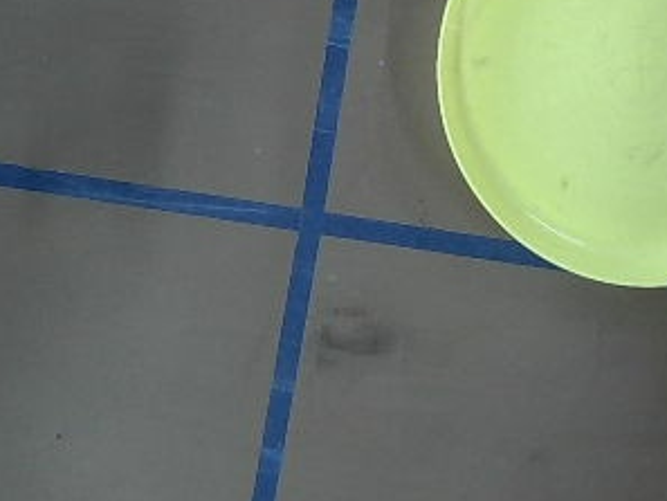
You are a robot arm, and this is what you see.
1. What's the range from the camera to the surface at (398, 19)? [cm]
About 43.8 cm from the camera.
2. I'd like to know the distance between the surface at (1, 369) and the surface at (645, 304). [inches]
~11.2 in
